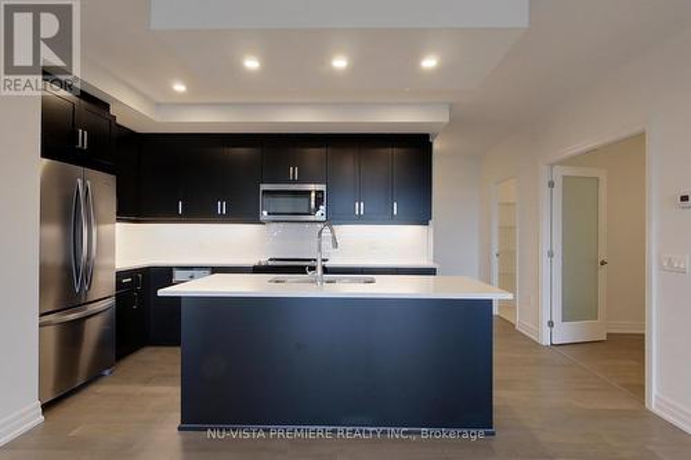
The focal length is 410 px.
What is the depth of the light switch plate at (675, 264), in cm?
276.0
